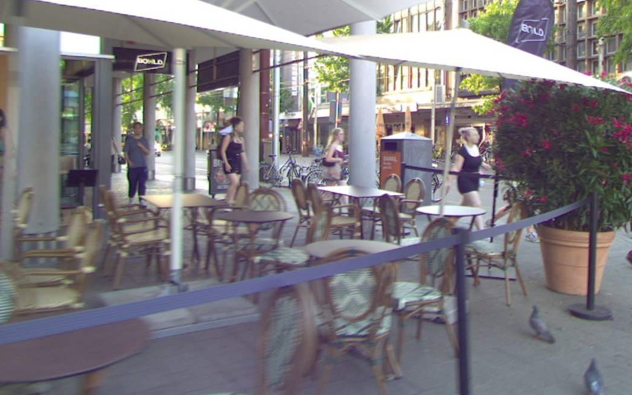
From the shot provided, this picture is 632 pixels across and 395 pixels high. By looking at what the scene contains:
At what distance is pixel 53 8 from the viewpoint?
6.05 metres

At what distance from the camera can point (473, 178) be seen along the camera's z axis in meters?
8.24

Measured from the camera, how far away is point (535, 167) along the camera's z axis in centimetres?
533

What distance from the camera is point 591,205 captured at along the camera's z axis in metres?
5.13

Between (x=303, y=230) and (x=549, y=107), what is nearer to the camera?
(x=549, y=107)

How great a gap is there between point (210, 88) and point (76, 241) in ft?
25.8

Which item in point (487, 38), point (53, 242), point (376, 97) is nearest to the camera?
point (487, 38)

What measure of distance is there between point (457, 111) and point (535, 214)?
5.08 ft

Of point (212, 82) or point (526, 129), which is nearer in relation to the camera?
point (526, 129)

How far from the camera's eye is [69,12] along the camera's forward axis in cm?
617

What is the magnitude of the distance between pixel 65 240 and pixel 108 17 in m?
3.05

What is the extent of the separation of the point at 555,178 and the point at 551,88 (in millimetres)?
29045

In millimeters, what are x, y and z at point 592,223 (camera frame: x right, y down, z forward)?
(2651, 240, 5602)

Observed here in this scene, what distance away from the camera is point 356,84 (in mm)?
8648

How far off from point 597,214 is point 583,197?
0.32 meters

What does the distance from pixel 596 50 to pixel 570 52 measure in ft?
17.3

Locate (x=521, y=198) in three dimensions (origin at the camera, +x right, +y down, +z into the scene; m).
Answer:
(2.07, 0.01, 5.88)

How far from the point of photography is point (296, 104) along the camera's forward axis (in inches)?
2432

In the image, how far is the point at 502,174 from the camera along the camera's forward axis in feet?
19.1

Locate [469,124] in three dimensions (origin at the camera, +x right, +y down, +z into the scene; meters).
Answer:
(2.17, -0.99, 8.20)

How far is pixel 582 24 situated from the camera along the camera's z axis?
103 ft

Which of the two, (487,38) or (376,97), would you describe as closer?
(487,38)

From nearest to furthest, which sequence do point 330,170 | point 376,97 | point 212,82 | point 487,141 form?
point 487,141, point 376,97, point 330,170, point 212,82
